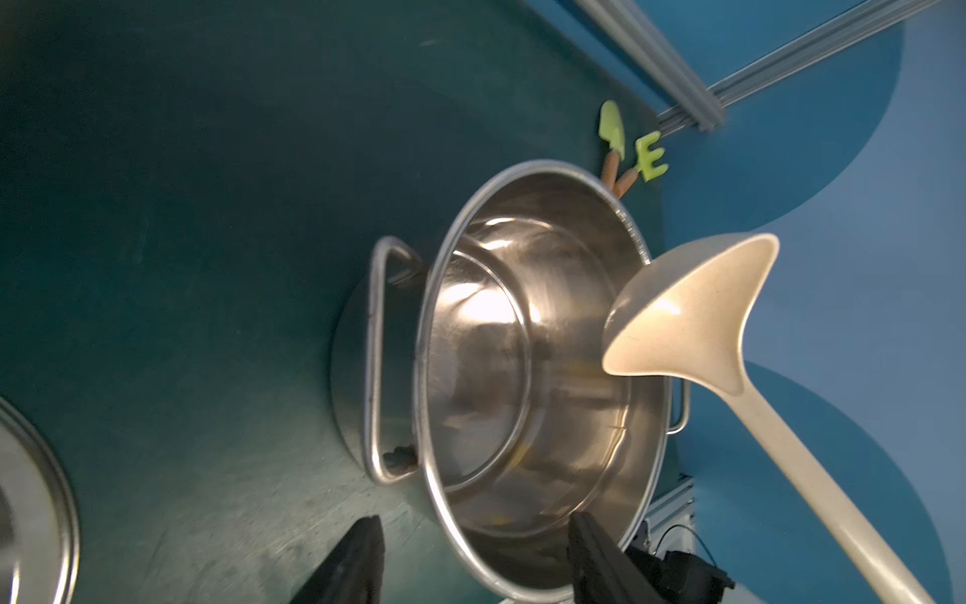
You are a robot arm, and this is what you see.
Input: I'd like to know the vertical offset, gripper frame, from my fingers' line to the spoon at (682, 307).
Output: up by 0.7cm
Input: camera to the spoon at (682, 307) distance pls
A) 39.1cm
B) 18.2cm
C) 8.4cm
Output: B
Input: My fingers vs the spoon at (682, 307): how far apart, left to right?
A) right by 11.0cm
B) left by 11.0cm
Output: A
